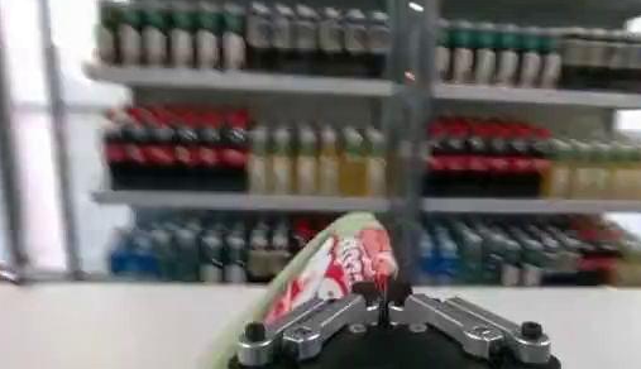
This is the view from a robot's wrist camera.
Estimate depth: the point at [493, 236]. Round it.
1.37 m.
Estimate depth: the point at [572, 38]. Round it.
1.28 m.
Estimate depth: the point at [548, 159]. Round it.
1.34 m.
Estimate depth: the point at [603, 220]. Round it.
1.51 m.
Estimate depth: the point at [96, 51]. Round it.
1.27 m.
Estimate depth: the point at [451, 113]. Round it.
1.57 m.
